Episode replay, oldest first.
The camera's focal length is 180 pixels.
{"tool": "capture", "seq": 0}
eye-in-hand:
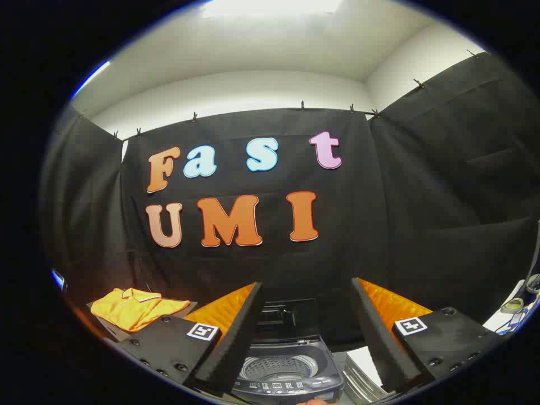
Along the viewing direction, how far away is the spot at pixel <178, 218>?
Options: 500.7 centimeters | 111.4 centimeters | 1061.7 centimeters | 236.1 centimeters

111.4 centimeters

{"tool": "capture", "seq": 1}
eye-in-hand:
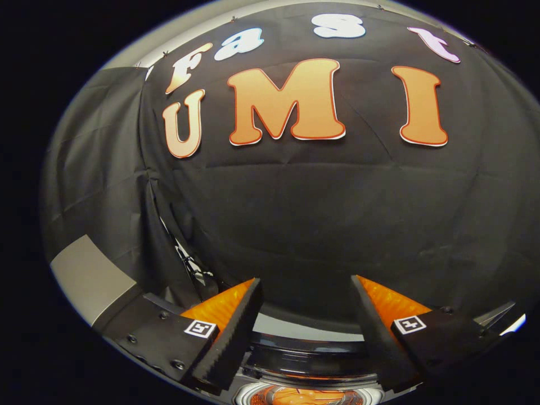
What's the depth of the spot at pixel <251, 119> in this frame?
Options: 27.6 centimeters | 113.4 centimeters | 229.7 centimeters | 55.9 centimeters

55.9 centimeters

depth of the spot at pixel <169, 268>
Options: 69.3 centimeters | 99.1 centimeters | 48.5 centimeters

99.1 centimeters

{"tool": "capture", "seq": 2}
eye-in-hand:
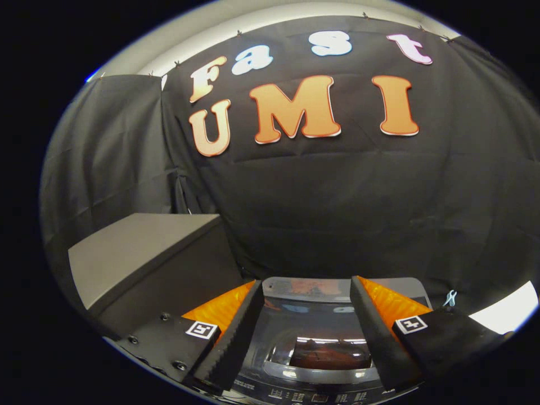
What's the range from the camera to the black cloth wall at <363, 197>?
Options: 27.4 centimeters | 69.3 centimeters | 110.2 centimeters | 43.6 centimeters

69.3 centimeters

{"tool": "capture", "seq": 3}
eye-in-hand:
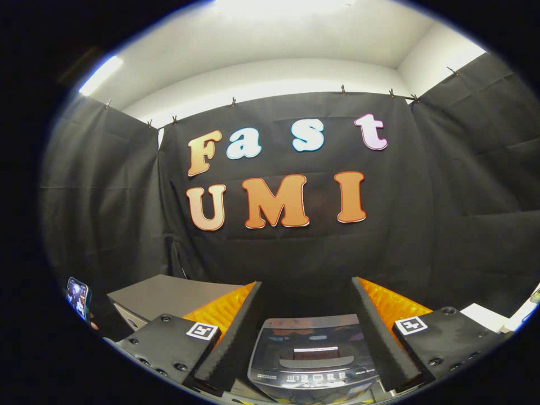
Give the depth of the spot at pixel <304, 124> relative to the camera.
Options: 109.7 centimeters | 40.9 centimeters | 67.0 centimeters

109.7 centimeters

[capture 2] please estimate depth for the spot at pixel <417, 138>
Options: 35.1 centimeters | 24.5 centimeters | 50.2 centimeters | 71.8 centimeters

50.2 centimeters

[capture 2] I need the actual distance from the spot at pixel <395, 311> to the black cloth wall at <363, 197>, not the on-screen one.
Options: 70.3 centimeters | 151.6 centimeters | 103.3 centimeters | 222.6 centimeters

70.3 centimeters

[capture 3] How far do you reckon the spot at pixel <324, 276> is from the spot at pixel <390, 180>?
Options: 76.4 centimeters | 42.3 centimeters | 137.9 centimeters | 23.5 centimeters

76.4 centimeters

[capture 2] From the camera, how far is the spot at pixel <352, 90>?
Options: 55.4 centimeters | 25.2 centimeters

55.4 centimeters

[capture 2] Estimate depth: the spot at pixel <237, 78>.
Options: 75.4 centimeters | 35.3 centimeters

75.4 centimeters

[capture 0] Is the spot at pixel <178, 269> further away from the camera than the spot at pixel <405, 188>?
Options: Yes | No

Yes

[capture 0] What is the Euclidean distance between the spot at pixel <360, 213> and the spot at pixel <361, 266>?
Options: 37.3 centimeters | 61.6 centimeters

37.3 centimeters

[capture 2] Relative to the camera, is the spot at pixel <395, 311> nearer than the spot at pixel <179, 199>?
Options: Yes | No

Yes

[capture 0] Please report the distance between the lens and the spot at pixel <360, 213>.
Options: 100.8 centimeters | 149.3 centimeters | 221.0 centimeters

100.8 centimeters

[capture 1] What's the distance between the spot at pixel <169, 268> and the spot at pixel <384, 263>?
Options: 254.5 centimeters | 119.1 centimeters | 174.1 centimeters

119.1 centimeters

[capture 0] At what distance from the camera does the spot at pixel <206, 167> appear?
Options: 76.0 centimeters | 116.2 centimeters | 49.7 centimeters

116.2 centimeters

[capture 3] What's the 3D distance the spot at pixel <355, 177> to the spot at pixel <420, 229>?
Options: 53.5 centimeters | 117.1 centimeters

53.5 centimeters

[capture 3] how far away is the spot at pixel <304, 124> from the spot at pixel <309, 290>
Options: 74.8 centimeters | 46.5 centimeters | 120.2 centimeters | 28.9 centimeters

120.2 centimeters

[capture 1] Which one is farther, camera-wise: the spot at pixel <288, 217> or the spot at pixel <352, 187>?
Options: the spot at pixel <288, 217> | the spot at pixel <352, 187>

the spot at pixel <288, 217>

